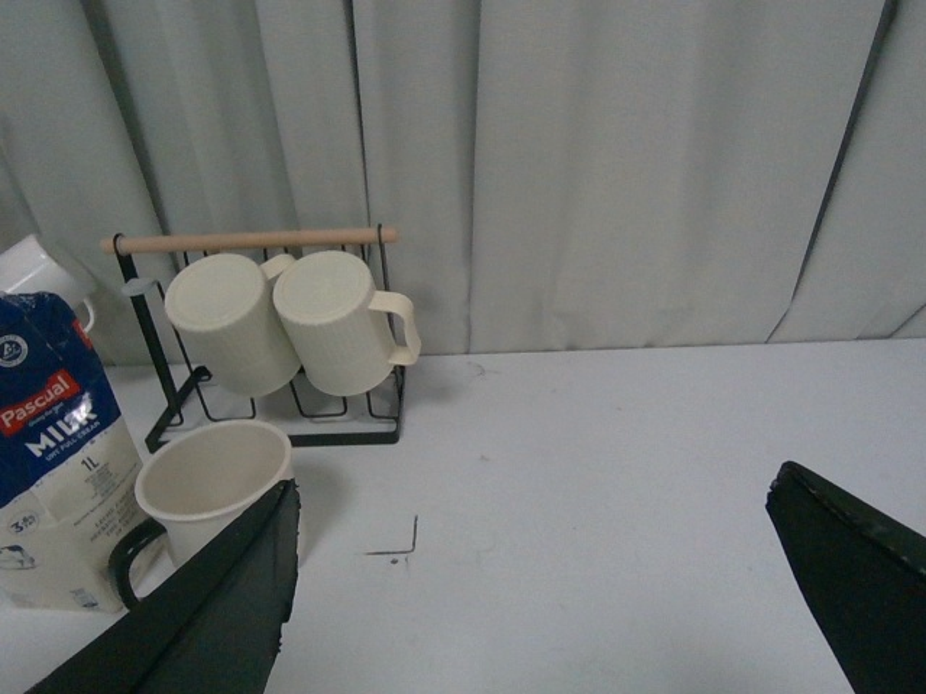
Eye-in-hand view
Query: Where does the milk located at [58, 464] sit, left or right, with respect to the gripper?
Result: Left, that's it.
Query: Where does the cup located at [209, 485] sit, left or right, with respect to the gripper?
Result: Left, that's it.
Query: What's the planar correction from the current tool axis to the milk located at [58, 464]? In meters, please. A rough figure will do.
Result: It's 0.23m to the left and 0.14m down.
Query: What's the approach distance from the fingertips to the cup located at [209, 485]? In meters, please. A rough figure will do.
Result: 0.23m in the pointing direction.
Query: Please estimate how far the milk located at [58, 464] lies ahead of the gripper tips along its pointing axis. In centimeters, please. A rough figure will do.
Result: 17cm.
